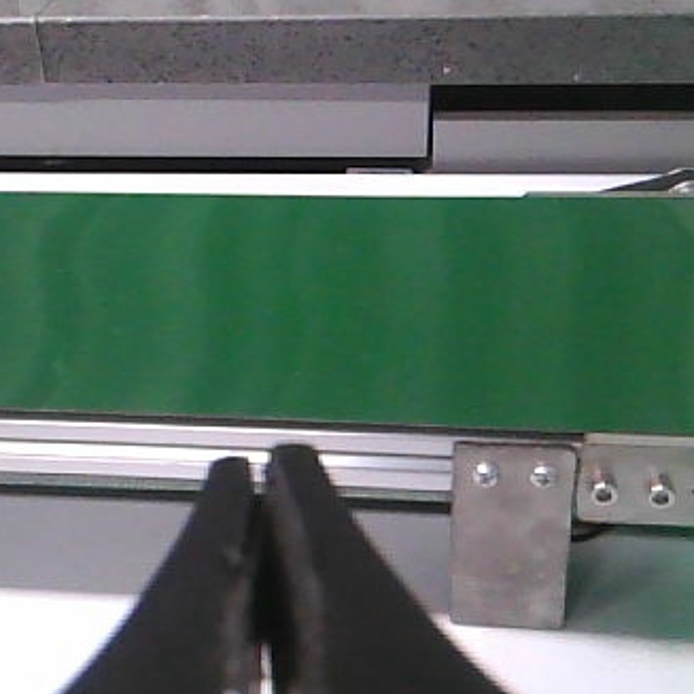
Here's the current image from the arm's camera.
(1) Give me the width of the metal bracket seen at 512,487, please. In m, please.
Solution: approx. 0.032 meters
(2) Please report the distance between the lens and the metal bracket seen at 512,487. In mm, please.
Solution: approx. 284 millimeters
